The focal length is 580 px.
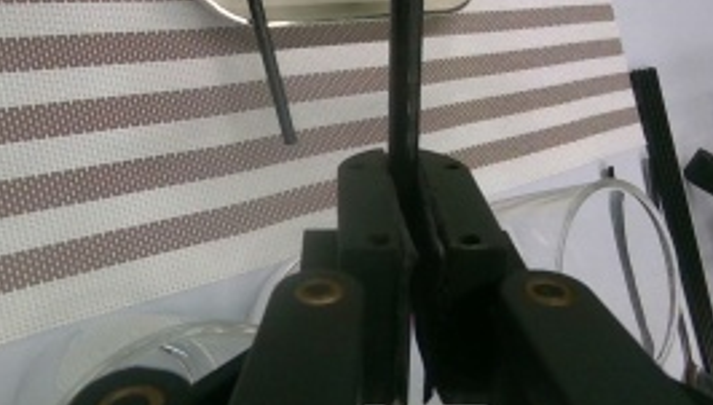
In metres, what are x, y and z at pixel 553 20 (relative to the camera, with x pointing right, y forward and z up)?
(0.116, 0.338, 0.107)

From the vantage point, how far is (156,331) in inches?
7.75

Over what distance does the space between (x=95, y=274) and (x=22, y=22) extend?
0.281 ft

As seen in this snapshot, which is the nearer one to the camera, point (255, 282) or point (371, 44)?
point (255, 282)

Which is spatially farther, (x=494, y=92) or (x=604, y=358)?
(x=494, y=92)

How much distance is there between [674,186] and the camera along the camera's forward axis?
38.2cm

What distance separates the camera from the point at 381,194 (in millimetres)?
95

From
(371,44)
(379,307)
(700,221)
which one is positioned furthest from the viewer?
(700,221)

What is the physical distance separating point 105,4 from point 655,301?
1.136ft

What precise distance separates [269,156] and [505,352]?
16.7 cm

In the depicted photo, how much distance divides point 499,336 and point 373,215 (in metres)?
0.025

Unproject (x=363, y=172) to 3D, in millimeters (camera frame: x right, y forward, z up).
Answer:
(1, 106, 5)

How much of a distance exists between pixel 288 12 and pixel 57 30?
0.086 metres

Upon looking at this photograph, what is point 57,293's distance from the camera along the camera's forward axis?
7.21 inches

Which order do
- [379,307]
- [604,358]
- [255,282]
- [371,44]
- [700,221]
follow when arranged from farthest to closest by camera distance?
[700,221] → [371,44] → [255,282] → [379,307] → [604,358]

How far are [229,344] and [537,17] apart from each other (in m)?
0.248

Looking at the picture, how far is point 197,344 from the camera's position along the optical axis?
20.3cm

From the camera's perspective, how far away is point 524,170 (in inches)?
12.25

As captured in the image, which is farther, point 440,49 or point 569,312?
point 440,49

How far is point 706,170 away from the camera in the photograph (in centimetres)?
38.1

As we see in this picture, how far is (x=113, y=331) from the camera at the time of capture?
19.2 cm

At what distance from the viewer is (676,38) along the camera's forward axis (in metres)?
0.416

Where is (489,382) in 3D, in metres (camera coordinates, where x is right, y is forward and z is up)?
(0.018, 0.083, -0.025)
